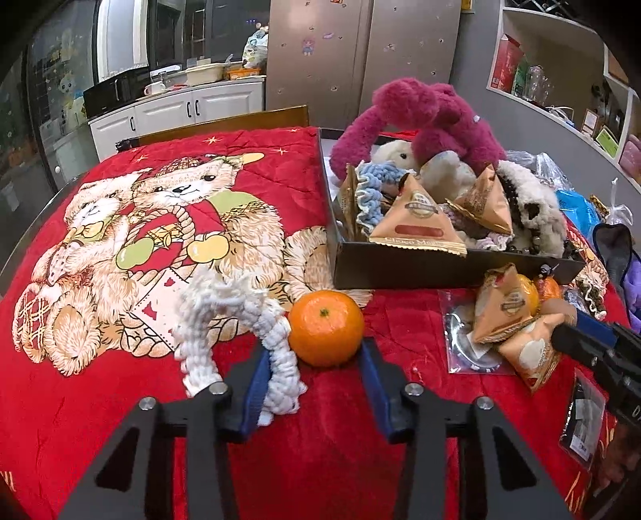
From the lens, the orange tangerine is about 10.7 centimeters away.
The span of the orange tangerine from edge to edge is 3.4 centimeters.
